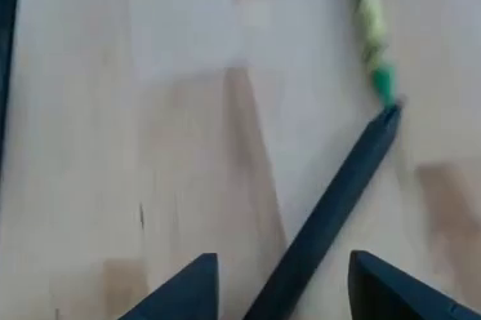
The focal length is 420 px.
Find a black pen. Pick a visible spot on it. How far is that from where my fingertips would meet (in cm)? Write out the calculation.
Where the fingertips would meet: pixel (280, 270), depth ≈ 10.9 cm
Black pen: pixel (319, 240), depth ≈ 12.7 cm
Forward = object depth - fingertip depth = 12.7 - 10.9 = 1.8 cm
Right of the fingertips ≈ 1.3 cm
Down from the fingertips ≈ -0.6 cm
Distance = sqrt(forward^2 + right^2 + down^2) = sqrt(1.8^2 + 1.3^2 + (-0.6)^2) = 2.3 cm
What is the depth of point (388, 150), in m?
0.14
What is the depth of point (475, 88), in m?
0.14
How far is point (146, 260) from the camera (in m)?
0.13
